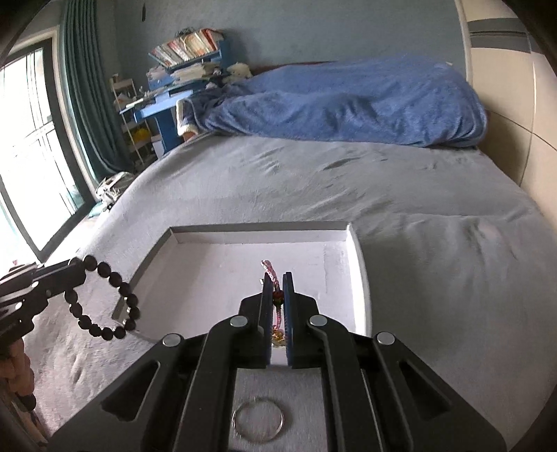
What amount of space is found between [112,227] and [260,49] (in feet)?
5.182

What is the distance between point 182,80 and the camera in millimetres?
951

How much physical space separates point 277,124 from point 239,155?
0.264 metres

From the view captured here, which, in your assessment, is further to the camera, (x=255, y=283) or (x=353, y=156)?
(x=353, y=156)

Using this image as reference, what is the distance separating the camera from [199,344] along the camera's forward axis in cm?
7.0

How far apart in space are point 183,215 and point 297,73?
91.7cm

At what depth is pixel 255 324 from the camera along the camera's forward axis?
79mm

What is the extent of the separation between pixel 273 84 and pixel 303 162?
0.687m

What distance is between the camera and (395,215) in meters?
0.332

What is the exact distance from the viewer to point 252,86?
988 millimetres

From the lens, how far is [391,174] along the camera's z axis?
0.446 m

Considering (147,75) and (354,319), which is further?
(147,75)

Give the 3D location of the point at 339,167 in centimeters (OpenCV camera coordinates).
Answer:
(15.9, -15.2, 49.9)

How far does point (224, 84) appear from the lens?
1278 mm

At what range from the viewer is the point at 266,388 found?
0.162m

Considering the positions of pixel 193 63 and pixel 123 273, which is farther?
pixel 193 63

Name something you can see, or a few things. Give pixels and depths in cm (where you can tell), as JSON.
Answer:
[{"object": "grey bedspread", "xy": [435, 278], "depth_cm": 21.8}, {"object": "thin pink cord bracelet", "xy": [276, 289]}, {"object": "silver ring", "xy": [257, 423]}]

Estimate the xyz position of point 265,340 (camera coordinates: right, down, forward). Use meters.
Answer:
(-0.004, 0.041, 0.071)
